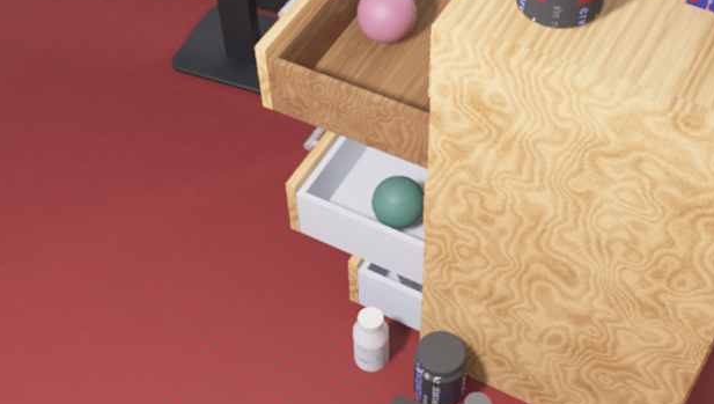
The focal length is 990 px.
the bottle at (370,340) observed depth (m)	1.2
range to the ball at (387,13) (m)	1.1
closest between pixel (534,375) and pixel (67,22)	pixel (534,375)
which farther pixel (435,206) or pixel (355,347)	pixel (355,347)
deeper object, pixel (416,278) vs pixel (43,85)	pixel (43,85)
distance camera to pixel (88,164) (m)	1.5
